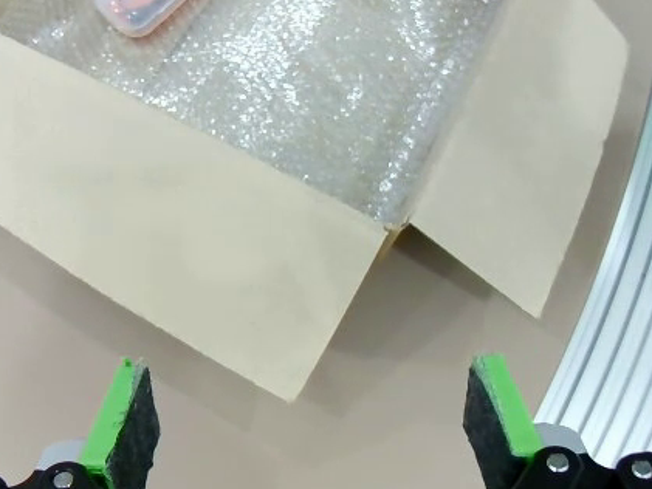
Q1. What distance separates the point at (x=76, y=0) from the camera, in meters? Leave out the unit.
A1. 0.42

Q2. What distance separates the point at (x=346, y=488) from the camera, in meters? Leave out the unit.
A2. 0.38

Q3. What distance separates the point at (x=58, y=17) from the camera, in meters? Leave out the unit.
A3. 0.42

Q4. What distance separates the point at (x=180, y=203) from the camera, in meters? Leave out the unit.
A4. 0.33

